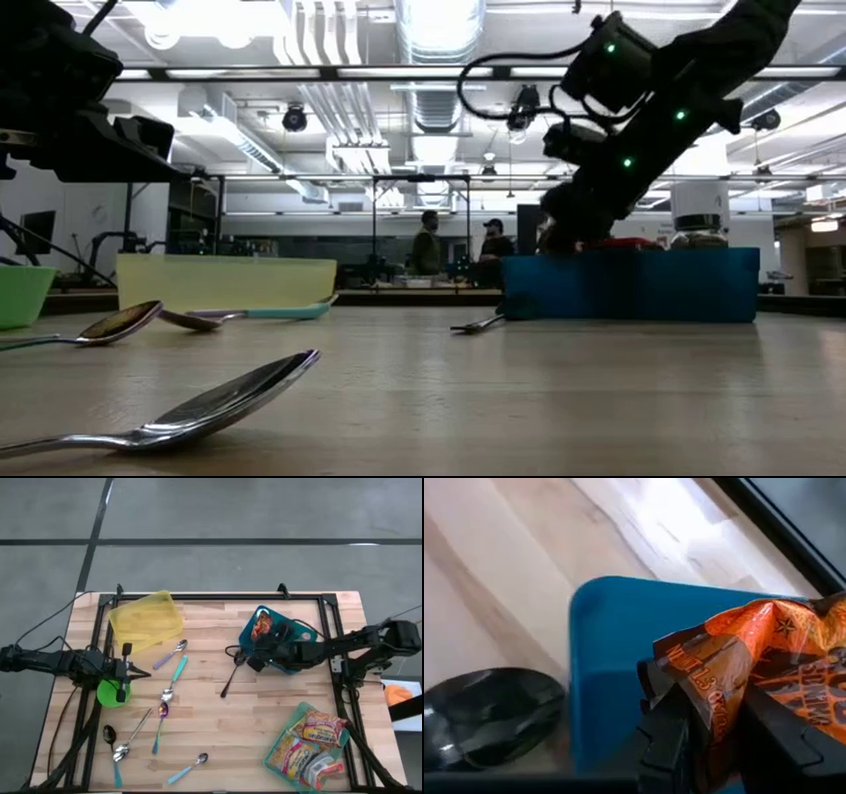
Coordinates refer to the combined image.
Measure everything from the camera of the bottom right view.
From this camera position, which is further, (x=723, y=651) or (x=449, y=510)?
(x=449, y=510)

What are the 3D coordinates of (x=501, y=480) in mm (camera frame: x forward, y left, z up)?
(248, 88, 103)

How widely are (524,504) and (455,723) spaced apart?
0.493 ft

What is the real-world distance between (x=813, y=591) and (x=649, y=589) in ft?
0.651

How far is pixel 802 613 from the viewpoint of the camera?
0.112 metres

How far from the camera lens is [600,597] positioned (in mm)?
155

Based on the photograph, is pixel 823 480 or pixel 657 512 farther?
pixel 823 480

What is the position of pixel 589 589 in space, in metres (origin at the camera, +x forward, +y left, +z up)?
(0.151, 0.018, 0.019)

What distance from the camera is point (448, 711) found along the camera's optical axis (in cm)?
15.9

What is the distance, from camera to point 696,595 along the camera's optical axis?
157mm

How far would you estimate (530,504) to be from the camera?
24.5 centimetres

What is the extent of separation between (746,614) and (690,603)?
0.174ft

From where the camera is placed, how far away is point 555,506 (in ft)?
0.822

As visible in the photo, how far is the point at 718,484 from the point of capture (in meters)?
0.325

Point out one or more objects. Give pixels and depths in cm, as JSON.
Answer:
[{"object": "packet", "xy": [713, 703], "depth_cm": 8.8}]

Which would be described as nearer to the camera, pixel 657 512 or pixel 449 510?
pixel 449 510

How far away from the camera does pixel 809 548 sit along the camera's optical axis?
0.286 m

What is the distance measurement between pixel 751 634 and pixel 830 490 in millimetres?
2733
